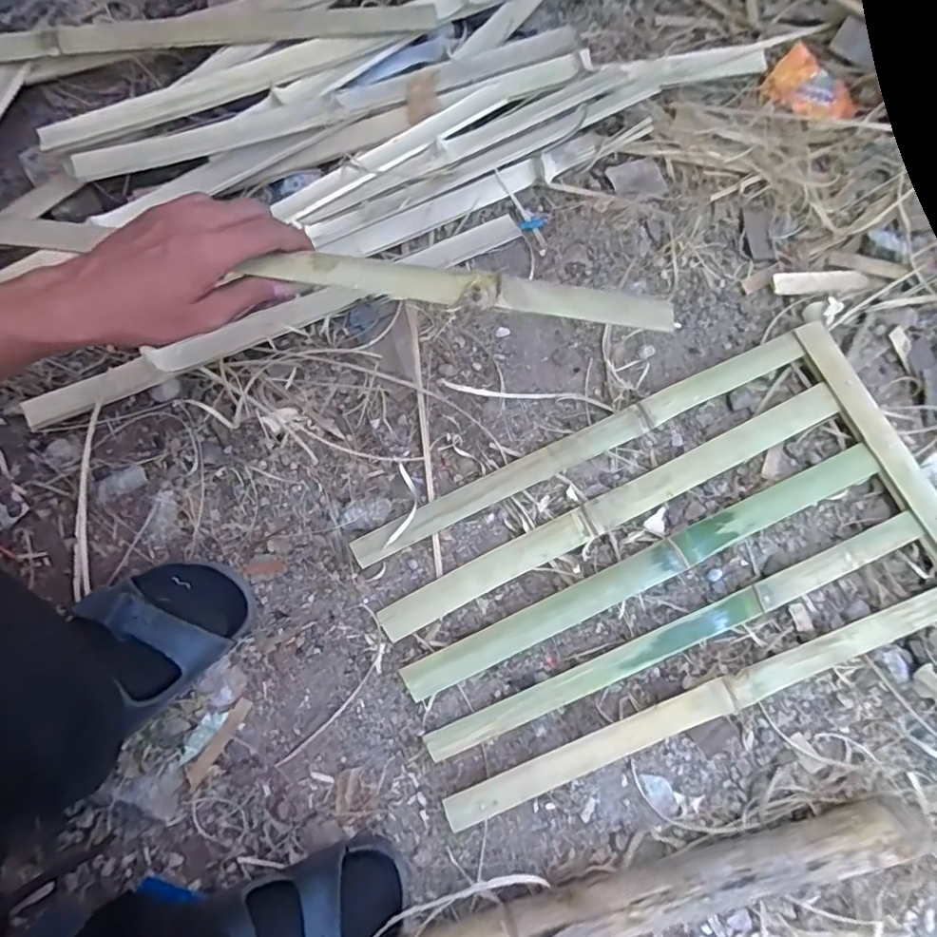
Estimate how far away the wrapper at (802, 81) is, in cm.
59.6
